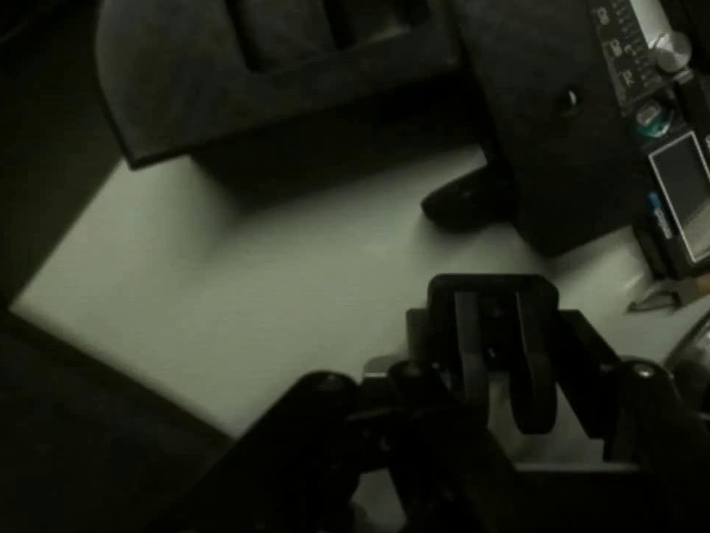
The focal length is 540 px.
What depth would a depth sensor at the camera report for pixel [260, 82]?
0.122 m.
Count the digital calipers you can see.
One
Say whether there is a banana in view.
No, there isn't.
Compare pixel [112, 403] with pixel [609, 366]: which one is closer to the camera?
Pixel [609, 366].
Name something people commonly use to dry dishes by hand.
A tea towel
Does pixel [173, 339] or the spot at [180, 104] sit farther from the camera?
Pixel [173, 339].
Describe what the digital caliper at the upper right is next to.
The digital caliper is next to a large black object with a small hole in it.
